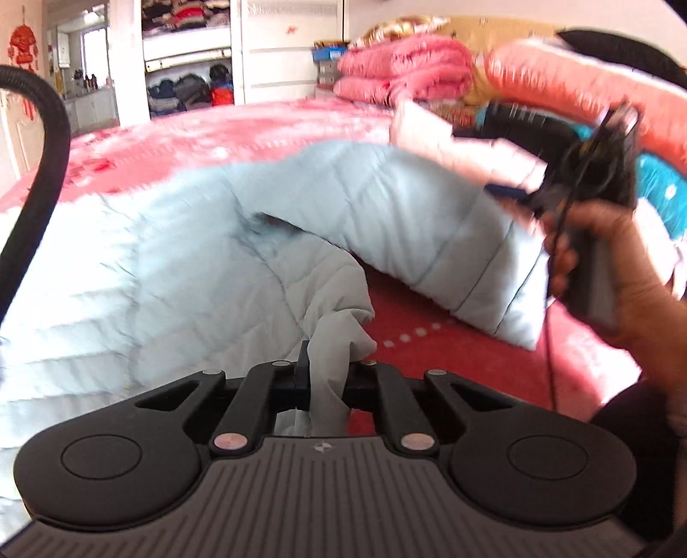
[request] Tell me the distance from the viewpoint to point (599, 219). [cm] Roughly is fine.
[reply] Estimated at 15 centimetres.
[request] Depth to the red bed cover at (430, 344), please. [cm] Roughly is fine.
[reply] Roughly 28 centimetres from the viewpoint.
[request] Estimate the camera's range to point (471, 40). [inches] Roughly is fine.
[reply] Around 43 inches.
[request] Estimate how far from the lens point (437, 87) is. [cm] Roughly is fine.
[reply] I'd estimate 117 centimetres.
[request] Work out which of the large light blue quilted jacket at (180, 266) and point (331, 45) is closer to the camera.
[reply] That's the large light blue quilted jacket at (180, 266).
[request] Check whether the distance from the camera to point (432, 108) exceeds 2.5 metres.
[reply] nope
